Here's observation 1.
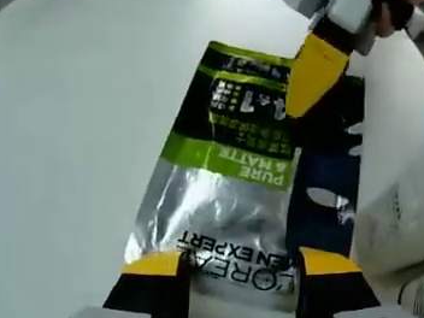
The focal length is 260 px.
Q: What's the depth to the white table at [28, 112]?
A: around 204 millimetres
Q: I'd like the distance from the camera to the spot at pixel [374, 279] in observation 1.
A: around 105 millimetres
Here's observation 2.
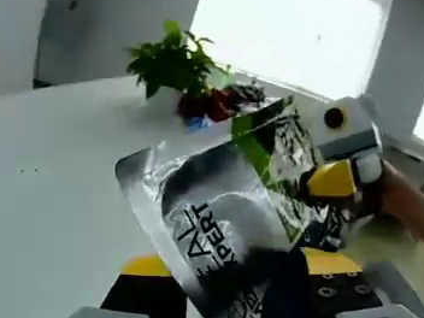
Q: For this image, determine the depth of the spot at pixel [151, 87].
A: around 876 millimetres
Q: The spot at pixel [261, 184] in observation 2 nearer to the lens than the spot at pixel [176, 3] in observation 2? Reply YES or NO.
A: YES
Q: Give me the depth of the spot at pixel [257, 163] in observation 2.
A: around 121 millimetres
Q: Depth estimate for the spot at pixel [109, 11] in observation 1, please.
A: around 317 millimetres
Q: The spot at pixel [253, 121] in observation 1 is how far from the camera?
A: around 168 millimetres
